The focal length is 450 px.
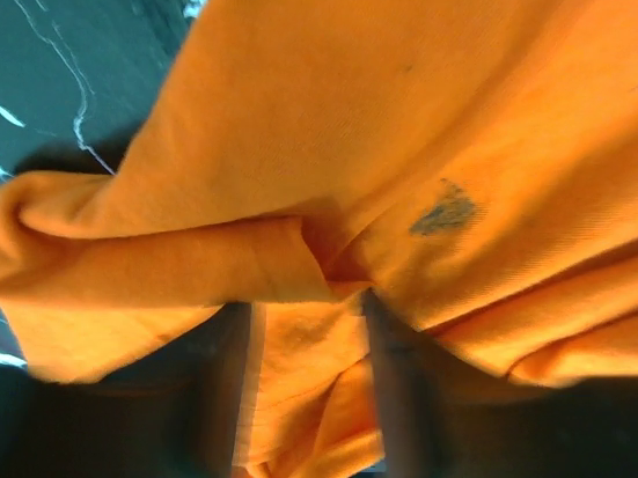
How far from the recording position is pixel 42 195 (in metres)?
0.12

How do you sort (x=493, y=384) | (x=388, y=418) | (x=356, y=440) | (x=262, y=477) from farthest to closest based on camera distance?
(x=262, y=477), (x=356, y=440), (x=388, y=418), (x=493, y=384)

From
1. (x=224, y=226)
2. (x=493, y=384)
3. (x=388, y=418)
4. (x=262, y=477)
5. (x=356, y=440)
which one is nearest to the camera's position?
(x=493, y=384)

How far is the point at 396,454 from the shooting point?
0.288 feet

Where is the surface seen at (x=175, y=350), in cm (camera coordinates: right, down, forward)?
(-2.8, 2.2, 8.9)

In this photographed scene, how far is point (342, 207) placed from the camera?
0.12 metres

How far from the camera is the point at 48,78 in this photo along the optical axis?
11.0 cm

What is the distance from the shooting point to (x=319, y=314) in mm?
157

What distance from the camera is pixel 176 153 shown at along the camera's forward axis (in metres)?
0.10

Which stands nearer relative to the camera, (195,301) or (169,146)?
(169,146)

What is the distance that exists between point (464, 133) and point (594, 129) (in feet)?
0.09

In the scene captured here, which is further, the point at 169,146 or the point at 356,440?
the point at 356,440

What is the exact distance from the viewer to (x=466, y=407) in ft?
0.17

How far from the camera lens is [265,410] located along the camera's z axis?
0.18 m

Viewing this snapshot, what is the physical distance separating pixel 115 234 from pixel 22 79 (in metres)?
0.04

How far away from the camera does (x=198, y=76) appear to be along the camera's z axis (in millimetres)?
93

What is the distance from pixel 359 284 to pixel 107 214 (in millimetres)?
76

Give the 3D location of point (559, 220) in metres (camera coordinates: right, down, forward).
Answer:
(0.060, -0.005, 0.112)

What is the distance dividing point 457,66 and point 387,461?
0.08 metres

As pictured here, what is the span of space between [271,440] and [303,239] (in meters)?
0.10

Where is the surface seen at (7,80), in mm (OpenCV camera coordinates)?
(-79, -40, 112)

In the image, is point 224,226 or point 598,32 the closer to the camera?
point 598,32

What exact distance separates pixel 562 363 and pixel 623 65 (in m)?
0.09
